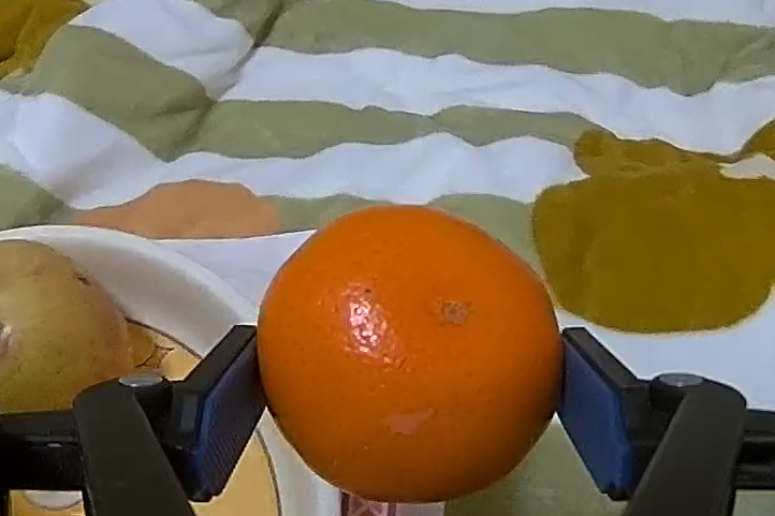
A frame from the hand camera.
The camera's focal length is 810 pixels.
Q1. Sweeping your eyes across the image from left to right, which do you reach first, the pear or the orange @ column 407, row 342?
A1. The pear

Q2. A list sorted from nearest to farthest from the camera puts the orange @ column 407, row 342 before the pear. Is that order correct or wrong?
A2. Correct

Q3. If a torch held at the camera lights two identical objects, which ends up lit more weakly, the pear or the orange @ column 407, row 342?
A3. The pear

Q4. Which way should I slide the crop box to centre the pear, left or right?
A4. Left

